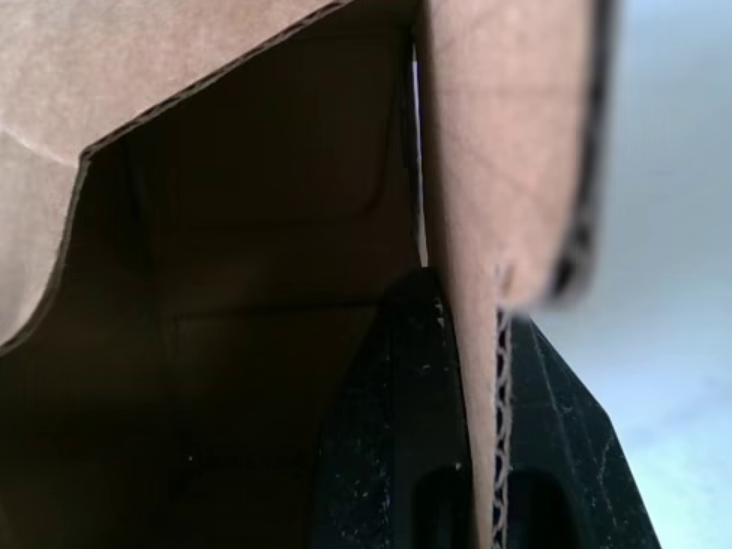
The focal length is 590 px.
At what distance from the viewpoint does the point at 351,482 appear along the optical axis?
0.06m

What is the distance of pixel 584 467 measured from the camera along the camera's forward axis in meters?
0.06

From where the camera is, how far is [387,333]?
7.5 cm

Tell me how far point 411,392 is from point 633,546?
27 millimetres

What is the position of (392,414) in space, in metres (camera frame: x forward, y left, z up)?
(0.066, -0.003, -0.015)

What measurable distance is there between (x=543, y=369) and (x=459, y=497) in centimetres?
1.7

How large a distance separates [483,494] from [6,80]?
6.3 centimetres

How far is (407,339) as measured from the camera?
0.07 m

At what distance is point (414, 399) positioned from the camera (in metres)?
0.07

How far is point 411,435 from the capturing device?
0.07 m

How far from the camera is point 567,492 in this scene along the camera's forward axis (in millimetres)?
60

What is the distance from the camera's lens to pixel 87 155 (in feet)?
0.18

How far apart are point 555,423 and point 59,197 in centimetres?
5.5

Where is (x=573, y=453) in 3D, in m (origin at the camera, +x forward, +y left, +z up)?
(0.064, -0.022, -0.019)

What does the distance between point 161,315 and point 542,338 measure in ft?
0.32

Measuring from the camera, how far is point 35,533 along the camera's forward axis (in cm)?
10.1

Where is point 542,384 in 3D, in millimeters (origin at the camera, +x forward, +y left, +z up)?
(68, -20, -13)
